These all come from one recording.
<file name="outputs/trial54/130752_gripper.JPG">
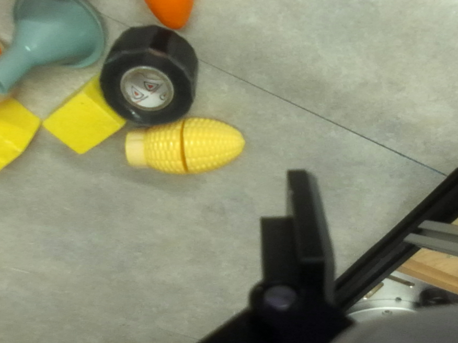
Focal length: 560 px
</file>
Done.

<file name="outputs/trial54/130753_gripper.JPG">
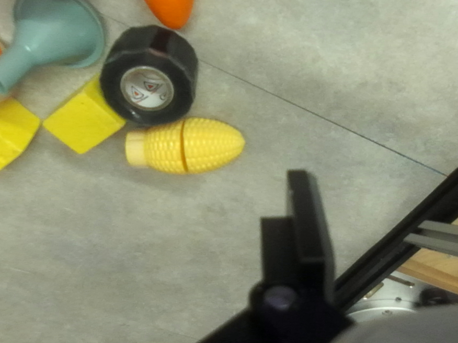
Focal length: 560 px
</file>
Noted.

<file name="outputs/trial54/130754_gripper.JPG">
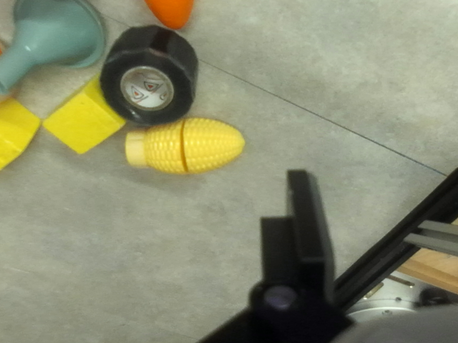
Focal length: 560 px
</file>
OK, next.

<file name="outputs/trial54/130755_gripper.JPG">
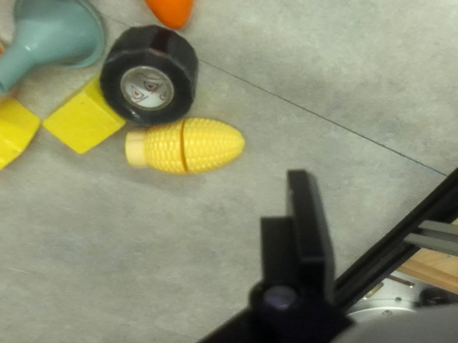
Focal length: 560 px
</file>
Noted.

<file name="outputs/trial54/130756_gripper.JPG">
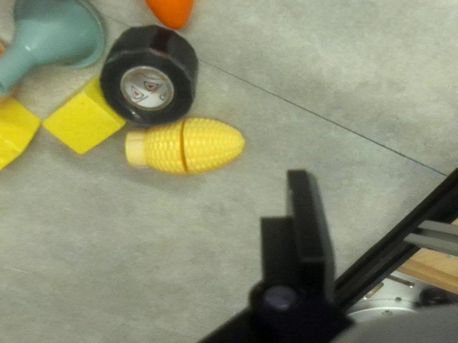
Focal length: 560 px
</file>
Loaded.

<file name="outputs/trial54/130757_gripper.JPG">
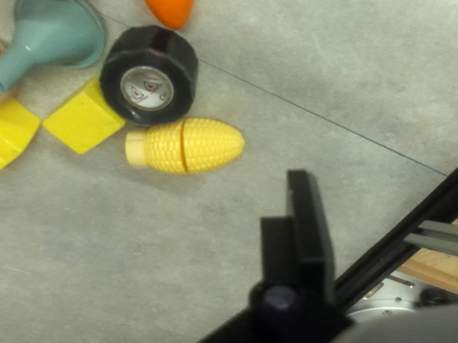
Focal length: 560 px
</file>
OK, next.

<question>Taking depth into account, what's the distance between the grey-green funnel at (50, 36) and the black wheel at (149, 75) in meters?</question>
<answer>0.059</answer>
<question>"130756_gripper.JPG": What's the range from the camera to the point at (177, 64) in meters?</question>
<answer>0.326</answer>
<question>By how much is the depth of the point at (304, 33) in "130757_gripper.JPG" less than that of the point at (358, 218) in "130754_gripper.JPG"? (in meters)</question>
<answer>0.111</answer>
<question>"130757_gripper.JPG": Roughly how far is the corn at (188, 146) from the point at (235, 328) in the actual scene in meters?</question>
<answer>0.264</answer>
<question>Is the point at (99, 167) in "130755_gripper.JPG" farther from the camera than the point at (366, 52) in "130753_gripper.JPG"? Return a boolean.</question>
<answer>true</answer>
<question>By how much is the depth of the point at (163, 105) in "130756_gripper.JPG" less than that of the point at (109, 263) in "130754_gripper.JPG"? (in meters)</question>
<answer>0.170</answer>
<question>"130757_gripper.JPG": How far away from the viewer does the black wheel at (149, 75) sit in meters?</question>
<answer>0.334</answer>
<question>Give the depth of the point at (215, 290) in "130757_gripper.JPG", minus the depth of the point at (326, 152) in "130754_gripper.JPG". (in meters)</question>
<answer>0.119</answer>
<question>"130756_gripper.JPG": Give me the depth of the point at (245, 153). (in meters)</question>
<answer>0.407</answer>
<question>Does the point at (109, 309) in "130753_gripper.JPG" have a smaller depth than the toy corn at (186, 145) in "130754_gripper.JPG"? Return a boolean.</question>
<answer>false</answer>
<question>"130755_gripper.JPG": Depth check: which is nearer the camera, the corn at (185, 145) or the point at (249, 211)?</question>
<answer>corn at (185, 145)</answer>
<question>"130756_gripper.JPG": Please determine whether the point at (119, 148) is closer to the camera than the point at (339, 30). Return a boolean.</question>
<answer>false</answer>
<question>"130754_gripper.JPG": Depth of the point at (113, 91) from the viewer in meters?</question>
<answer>0.347</answer>
